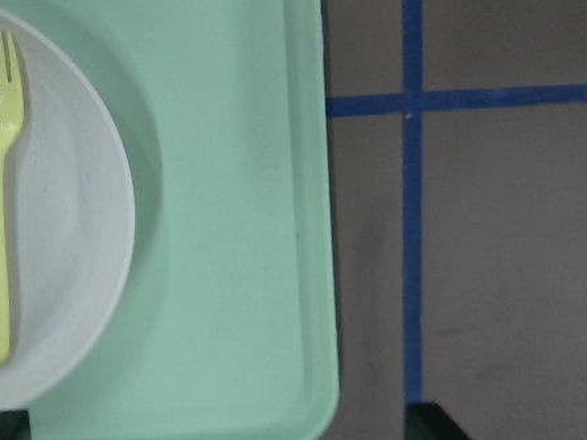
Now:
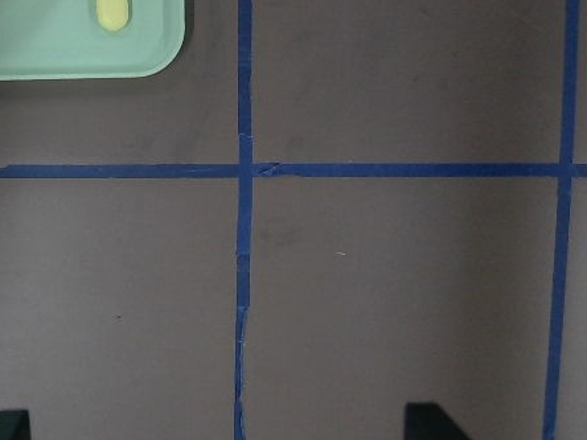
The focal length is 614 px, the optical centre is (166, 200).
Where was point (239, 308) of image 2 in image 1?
out of view
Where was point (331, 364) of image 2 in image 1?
out of view
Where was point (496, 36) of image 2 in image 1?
out of view
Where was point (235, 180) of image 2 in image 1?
out of view
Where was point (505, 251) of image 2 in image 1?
out of view
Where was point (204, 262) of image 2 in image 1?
out of view
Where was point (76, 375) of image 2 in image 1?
out of view
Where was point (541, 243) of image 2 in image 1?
out of view
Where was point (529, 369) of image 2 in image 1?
out of view
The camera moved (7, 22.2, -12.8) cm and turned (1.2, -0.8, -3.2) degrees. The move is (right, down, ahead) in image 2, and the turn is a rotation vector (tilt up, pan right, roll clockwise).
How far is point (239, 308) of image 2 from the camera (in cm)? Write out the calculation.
Match in image 1: out of view, so can't triangulate
Depth by eye: about 46.1 cm
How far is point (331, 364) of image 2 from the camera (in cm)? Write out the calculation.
Match in image 1: out of view, so can't triangulate
Depth by eye: about 46.7 cm
